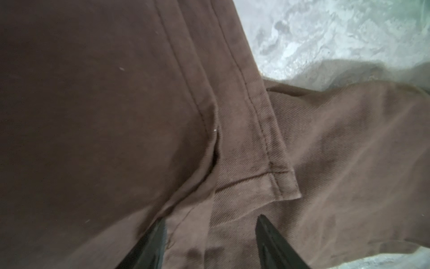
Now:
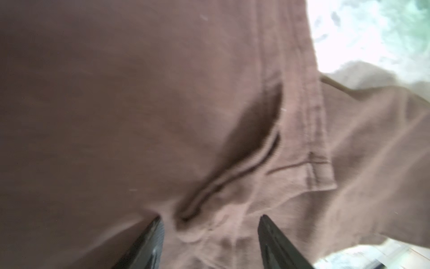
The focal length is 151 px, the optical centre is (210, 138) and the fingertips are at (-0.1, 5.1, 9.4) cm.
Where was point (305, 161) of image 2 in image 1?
[266, 172]
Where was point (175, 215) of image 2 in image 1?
[137, 235]
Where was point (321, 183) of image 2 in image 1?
[285, 193]
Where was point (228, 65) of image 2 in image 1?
[156, 100]
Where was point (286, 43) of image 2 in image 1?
[224, 65]
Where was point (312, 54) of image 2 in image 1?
[253, 70]
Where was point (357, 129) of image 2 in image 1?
[325, 132]
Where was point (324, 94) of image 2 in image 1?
[274, 105]
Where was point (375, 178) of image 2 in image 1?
[367, 180]
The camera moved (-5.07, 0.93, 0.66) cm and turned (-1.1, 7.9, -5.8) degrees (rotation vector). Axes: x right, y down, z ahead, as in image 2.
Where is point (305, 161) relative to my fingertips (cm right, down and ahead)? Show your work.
In image 1: (266, 172)
Lens distortion: small
Corrected for the turn = (266, 172) rotated by (1.1, -7.9, 5.8) degrees = (240, 172)
Shift in x = 240 − 305 = -65 px
Pixels from centre = 240 − 210 = 30 px
Depth = (focal length × move right − pixels from centre × move ahead) ÷ shift = (151 × (-5.07) − 30 × 0.66) ÷ (-65) = (-765.57 − 19.8) ÷ (-65) = -785.37 ÷ (-65) = 12.1 cm
Right of the camera = (x − centre x) × depth ÷ focal length = (305 − 210) × 12.1 ÷ 151 = 7.6 cm
Down from the camera = (y − centre y) × depth ÷ focal length = (161 − 138) × 12.1 ÷ 151 = 1.8 cm
From the fingertips = (right, down, depth) − fingertips = (7.6, 1.8, 12.1) − (-0.1, 5.1, 9.4) = (7.7, -3.3, 2.7) cm
Between the fingers? no
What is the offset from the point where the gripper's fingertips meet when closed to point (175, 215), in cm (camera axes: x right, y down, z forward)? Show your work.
In image 1: (137, 235)
Lens distortion: small
Corrected for the turn = (137, 235) rotated by (1.1, -7.9, 5.8) degrees = (100, 230)
Shift in x = 100 − 175 = -75 px
Pixels from centre = 100 − 210 = -110 px
Depth = (focal length × move right − pixels from centre × move ahead) ÷ shift = (151 × (-5.07) − (-110) × 0.66) ÷ (-75) = (-765.57 − (-72.6)) ÷ (-75) = -692.97 ÷ (-75) = 9.2 cm
Right of the camera ≈ -2.1 cm
Down from the camera ≈ 4.4 cm
From the fingertips = (right, down, depth) − fingertips = (-2.1, 4.4, 9.2) − (-0.1, 5.1, 9.4) = (-2.0, -0.7, -0.2) cm
Between the fingers? maybe
